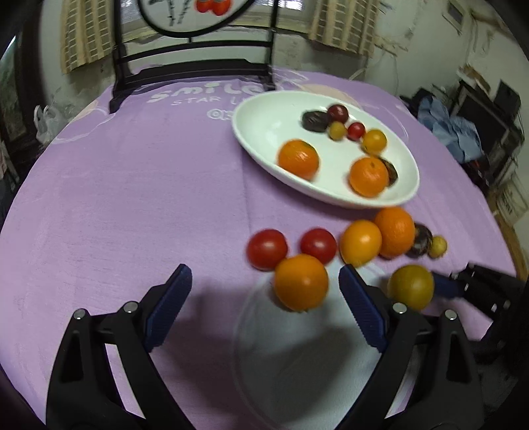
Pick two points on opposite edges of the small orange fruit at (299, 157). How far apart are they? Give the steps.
Actual span ≈ 4.1 cm
Edge pixels: (280, 148), (318, 167)
Span in the image = sqrt((318 - 280)^2 + (167 - 148)^2) = 42 px
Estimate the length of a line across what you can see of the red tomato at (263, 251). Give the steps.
Actual span ≈ 3.1 cm
Edge pixels: (251, 265), (281, 233)
Span in the image = sqrt((281 - 251)^2 + (265 - 233)^2) = 44 px
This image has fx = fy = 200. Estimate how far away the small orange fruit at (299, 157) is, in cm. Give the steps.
Depth = focal length * actual span / span in the image = 200 * 4.1 / 42 = 19.5 cm
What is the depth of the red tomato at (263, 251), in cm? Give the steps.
Depth = focal length * actual span / span in the image = 200 * 3.1 / 44 = 14.1 cm
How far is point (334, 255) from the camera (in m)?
0.147
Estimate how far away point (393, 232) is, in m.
0.143
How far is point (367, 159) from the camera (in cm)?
18.7
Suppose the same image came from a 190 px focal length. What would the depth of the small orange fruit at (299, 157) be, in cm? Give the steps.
Depth = focal length * actual span / span in the image = 190 * 4.1 / 42 = 18.5 cm
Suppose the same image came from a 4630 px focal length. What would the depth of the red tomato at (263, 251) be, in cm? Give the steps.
Depth = focal length * actual span / span in the image = 4630 * 3.1 / 44 = 326.2 cm
